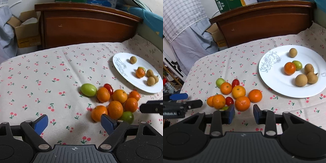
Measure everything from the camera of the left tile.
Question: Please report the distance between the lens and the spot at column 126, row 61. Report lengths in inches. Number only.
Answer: 14.3

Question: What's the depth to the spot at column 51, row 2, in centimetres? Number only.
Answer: 28.2

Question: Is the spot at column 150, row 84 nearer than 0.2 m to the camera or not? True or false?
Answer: False.

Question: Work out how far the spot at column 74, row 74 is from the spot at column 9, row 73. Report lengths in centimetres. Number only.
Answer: 18.5

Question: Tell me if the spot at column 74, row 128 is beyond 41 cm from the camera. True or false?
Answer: False.

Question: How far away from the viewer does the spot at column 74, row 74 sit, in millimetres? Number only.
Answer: 278

